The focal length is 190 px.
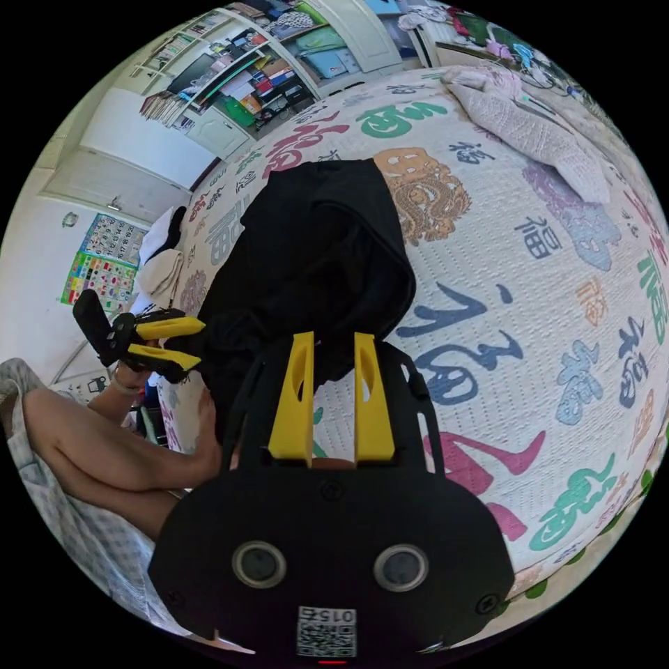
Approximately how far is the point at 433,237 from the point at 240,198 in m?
0.427

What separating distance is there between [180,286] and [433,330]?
0.609 m

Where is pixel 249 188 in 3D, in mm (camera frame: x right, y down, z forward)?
(-190, -344, 339)

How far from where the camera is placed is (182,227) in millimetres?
533

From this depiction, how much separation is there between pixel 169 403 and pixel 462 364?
0.714 metres

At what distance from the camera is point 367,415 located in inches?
2.80

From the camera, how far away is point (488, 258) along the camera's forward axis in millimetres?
149

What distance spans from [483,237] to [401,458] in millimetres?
220

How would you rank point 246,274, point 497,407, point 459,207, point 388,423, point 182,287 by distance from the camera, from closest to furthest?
point 388,423, point 497,407, point 459,207, point 246,274, point 182,287

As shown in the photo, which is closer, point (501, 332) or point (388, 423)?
point (388, 423)

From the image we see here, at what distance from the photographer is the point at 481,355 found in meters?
0.147

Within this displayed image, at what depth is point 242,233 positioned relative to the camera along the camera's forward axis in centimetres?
31.0

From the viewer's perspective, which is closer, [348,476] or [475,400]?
[348,476]

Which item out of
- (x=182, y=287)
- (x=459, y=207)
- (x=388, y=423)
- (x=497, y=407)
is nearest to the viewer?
(x=388, y=423)

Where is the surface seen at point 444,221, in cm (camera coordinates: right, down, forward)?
(12.1, -12.9, 17.0)

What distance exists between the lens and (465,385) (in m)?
0.151

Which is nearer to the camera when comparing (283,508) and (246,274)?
(283,508)

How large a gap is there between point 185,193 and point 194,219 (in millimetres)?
2704

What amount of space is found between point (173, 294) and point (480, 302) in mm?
715

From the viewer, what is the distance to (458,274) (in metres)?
0.162

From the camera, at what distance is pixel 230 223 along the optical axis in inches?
13.74

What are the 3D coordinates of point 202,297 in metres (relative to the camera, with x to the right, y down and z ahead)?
(-0.285, -0.094, 0.362)

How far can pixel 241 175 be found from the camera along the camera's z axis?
14.79 inches
